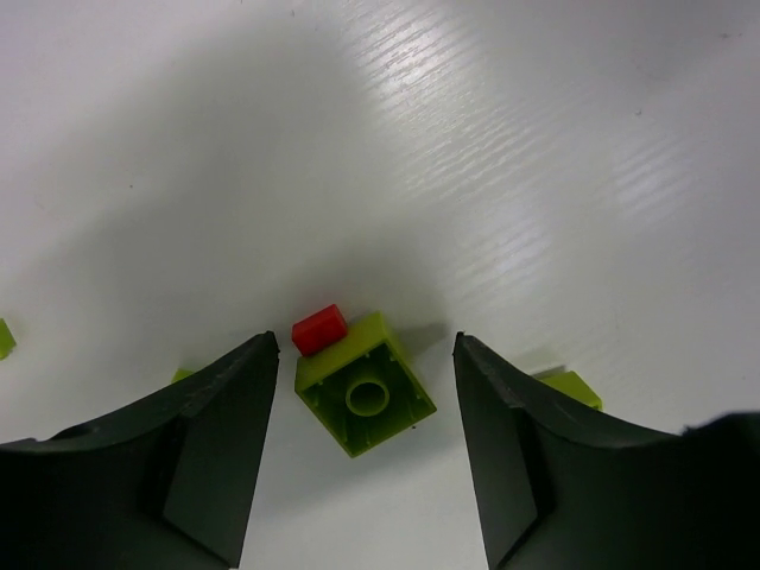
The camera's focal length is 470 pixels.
Operator: How much does the tiny red plastic lego brick at [325, 327] measure along its longest side?
Robot: 1.8cm
Operator: I'm curious how wide the tiny red plastic lego brick at [325, 327] is.
Robot: 1.1cm
Operator: Estimate the distance between the camera and the small square yellow-green lego brick at [6, 339].
Options: 100.1cm | 27.0cm | 14.0cm | 52.0cm
Robot: 14.0cm
